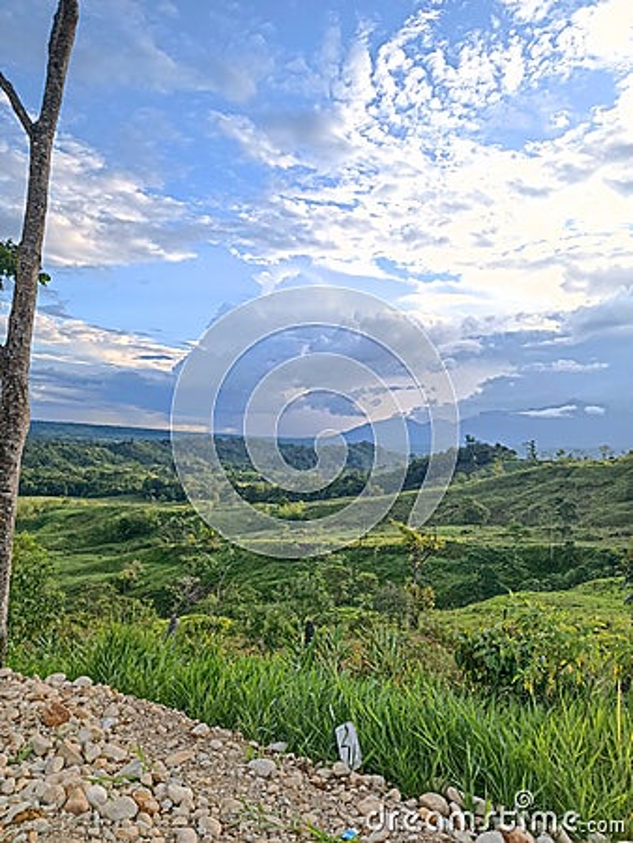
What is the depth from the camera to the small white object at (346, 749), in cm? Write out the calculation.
Edge pixels: (344, 722), (353, 771)
Real size across the view: about 14.4 cm
Size in pixels = sqrt((353 - 344)^2 + (771 - 722)^2) = 50 px
Focal length: about 770 px
Depth = focal length * real size / size in pixels = 770 * 14.4 / 50 = 221.8 cm
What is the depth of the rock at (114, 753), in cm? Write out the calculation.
Edge pixels: (101, 748), (127, 758)
Real size across the view: about 8.2 cm
Size in pixels = sqrt((127 - 101)^2 + (758 - 748)^2) = 28 px
Depth = focal length * real size / size in pixels = 770 * 8.2 / 28 = 225.5 cm
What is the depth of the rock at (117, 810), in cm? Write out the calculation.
Edge pixels: (100, 812), (137, 805)
Real size across the view: about 9.4 cm
Size in pixels = sqrt((137 - 100)^2 + (812 - 805)^2) = 38 px
Depth = focal length * real size / size in pixels = 770 * 9.4 / 38 = 190.5 cm
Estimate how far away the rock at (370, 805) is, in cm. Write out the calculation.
Edge pixels: (357, 810), (379, 800)
Real size across the view: about 6.3 cm
Size in pixels = sqrt((379 - 357)^2 + (810 - 800)^2) = 24 px
Depth = focal length * real size / size in pixels = 770 * 6.3 / 24 = 202.1 cm
